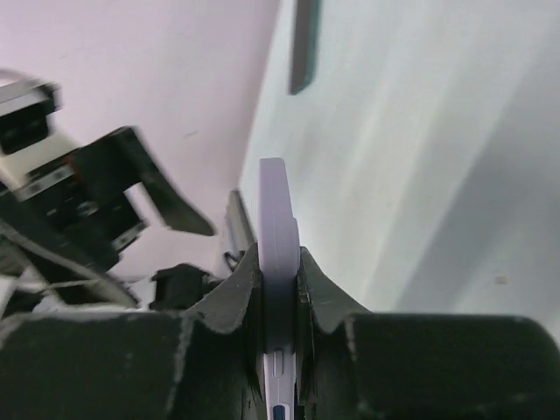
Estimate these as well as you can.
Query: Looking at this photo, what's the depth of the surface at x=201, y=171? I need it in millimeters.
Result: around 771 millimeters
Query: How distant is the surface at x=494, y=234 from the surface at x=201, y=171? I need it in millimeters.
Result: around 670 millimeters
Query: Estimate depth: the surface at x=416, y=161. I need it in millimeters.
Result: around 239 millimeters
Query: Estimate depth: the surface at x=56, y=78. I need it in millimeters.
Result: around 606 millimeters
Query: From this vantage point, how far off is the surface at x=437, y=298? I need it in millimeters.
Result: around 209 millimeters
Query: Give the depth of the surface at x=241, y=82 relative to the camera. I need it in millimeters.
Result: around 688 millimeters
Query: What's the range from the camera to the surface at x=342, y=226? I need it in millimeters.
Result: around 326 millimeters
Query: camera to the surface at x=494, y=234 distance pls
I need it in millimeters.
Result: around 178 millimeters
